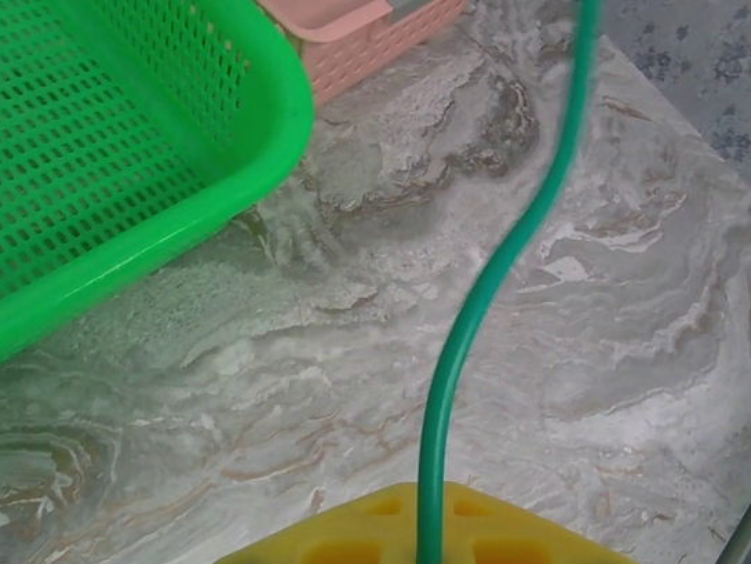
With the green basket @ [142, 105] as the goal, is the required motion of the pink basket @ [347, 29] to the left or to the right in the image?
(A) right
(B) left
B
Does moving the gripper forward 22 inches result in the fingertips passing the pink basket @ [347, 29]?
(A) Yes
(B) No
A
